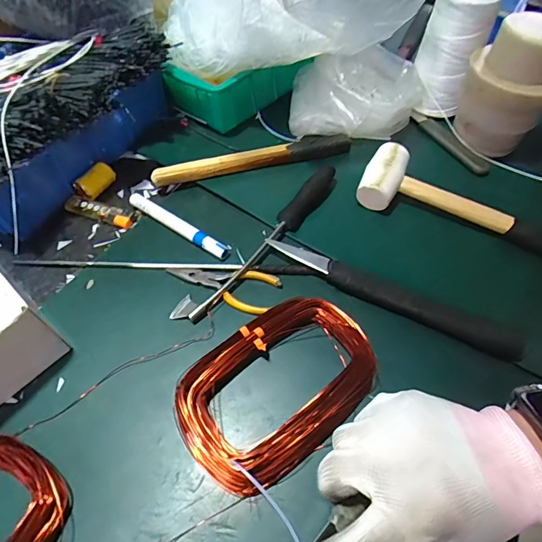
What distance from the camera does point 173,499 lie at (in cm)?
32.9

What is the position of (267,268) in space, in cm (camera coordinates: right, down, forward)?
(-0.4, -0.3, 43.4)

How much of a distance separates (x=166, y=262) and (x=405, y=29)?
600 mm

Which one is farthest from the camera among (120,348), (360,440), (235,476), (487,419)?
(120,348)

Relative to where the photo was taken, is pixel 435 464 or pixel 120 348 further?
pixel 120 348

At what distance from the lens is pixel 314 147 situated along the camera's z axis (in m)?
0.531

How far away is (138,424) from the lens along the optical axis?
1.189ft

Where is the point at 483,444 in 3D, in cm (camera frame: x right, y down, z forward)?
(12.8, 10.4, 24.3)

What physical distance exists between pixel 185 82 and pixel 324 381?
41.9 cm

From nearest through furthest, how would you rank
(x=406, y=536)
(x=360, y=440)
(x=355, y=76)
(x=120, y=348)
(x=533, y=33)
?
1. (x=406, y=536)
2. (x=360, y=440)
3. (x=120, y=348)
4. (x=533, y=33)
5. (x=355, y=76)

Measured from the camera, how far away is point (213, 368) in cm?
36.5

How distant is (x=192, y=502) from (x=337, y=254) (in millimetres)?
297

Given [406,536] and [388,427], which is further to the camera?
[388,427]

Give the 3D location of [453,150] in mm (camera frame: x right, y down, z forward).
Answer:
(250, -166, 539)

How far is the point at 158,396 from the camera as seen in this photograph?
1.224ft

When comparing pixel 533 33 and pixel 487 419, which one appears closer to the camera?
pixel 487 419

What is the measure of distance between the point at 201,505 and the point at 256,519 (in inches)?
1.75

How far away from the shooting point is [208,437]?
1.112ft

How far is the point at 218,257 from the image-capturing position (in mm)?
448

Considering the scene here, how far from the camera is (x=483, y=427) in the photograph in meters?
0.254

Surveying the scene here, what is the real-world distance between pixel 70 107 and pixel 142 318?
0.239 m

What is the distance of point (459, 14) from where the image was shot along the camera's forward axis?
0.475 metres

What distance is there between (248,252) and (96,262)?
0.168 m
